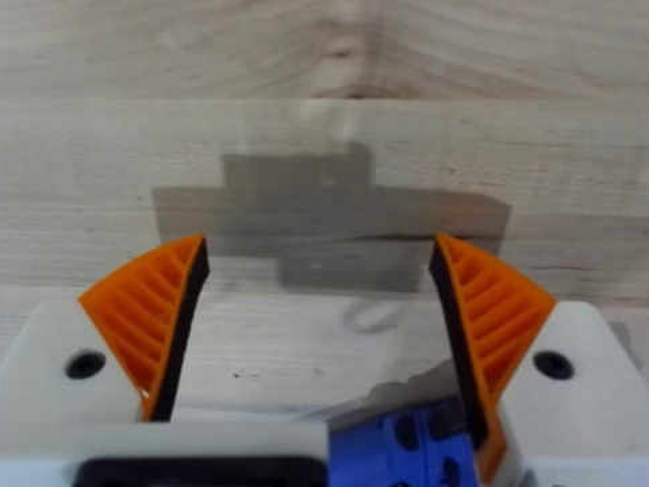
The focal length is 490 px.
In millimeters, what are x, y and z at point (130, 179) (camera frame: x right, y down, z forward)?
(-80, -27, 201)

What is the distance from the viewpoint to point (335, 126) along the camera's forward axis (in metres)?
0.185

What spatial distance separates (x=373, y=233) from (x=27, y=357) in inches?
5.29

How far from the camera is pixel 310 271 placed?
223 millimetres

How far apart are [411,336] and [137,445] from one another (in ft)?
0.540

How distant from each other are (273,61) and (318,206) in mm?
60

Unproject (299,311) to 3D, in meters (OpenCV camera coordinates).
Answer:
(-0.012, 0.033, 0.236)

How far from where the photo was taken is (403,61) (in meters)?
0.172

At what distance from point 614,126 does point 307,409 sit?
19.9cm

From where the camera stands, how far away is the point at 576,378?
11.3cm

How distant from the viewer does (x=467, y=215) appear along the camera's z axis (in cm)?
20.4

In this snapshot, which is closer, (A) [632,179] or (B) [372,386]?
(A) [632,179]

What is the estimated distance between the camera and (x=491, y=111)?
7.09 inches

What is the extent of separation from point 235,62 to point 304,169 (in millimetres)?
47

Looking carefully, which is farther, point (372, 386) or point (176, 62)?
point (372, 386)

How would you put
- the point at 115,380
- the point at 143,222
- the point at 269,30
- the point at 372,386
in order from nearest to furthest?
the point at 115,380, the point at 269,30, the point at 143,222, the point at 372,386

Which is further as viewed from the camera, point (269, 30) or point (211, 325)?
point (211, 325)

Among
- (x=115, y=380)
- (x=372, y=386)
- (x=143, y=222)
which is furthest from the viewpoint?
(x=372, y=386)

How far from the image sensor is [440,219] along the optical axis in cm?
20.5

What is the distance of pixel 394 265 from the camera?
21.9 centimetres

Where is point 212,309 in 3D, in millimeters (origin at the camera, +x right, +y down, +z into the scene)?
(-54, 32, 237)

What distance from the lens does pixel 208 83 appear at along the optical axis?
0.178 meters

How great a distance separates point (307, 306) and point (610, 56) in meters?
0.154
